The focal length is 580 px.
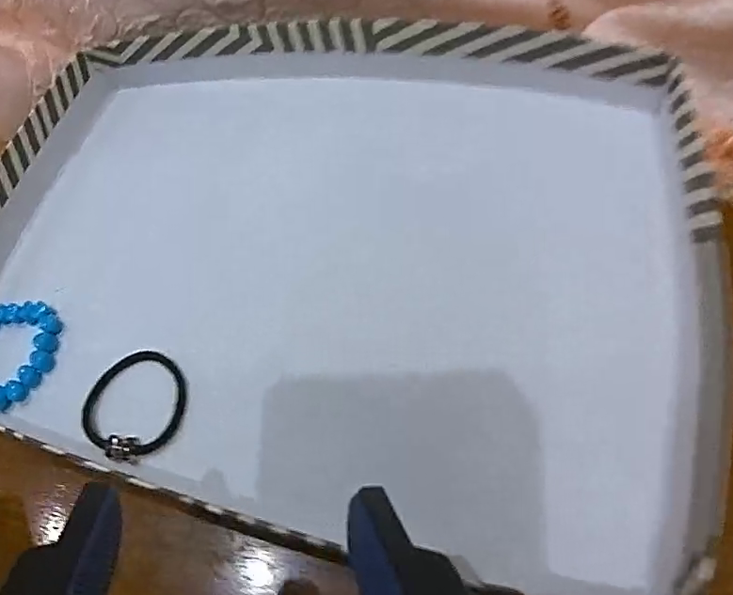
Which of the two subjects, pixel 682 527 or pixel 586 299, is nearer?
pixel 682 527

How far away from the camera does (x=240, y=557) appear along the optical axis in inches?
6.93

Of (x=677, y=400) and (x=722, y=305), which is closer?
(x=722, y=305)

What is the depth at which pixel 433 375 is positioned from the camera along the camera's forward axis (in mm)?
201

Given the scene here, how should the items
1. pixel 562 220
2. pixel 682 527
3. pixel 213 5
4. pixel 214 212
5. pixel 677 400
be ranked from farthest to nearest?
pixel 213 5 > pixel 214 212 > pixel 562 220 > pixel 677 400 > pixel 682 527

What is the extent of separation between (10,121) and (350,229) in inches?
8.82

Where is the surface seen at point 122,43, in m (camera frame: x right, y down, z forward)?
(-0.134, -0.153, 0.293)

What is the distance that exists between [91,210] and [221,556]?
0.625 feet

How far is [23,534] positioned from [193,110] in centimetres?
23.4

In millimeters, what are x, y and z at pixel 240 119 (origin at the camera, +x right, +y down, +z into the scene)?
(-62, -94, 287)

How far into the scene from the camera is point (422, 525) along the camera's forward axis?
17.4cm

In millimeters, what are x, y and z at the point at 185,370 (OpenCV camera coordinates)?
(-70, 28, 215)

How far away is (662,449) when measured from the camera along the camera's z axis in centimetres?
17.5

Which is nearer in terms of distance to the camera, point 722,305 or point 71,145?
point 722,305

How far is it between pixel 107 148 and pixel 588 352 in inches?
10.50

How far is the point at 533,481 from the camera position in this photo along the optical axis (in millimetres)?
177

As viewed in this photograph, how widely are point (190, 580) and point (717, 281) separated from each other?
8.07 inches

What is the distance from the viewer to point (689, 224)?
0.655 feet

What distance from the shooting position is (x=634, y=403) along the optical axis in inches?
7.28

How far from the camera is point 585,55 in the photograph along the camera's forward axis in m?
0.238

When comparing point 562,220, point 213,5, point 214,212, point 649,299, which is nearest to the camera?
point 649,299

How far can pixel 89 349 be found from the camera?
22.7 cm

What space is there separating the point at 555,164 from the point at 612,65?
2.35 inches
